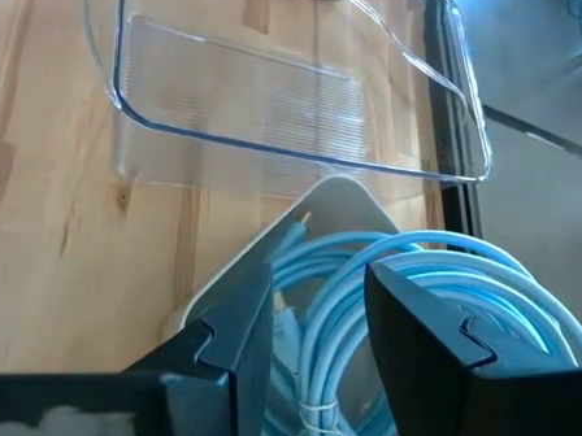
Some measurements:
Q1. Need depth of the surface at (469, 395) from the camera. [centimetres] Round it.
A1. 6 centimetres

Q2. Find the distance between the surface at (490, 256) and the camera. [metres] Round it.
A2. 0.22 metres

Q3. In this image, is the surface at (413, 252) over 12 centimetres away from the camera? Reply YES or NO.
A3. YES

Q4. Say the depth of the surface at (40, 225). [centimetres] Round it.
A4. 23 centimetres

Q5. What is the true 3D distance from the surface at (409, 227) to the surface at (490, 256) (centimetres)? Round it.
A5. 14 centimetres

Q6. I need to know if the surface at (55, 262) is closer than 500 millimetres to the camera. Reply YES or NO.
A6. YES

